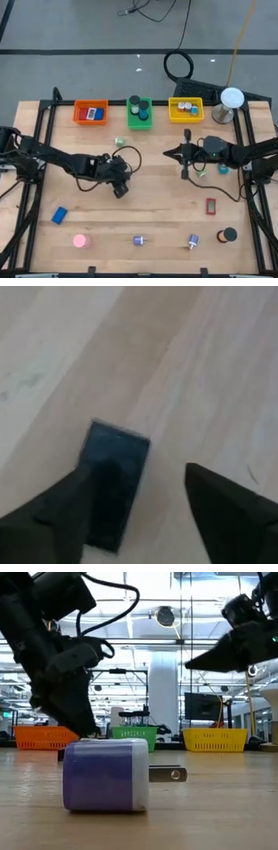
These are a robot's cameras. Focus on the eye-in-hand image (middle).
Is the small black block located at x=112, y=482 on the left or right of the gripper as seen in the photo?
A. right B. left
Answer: B
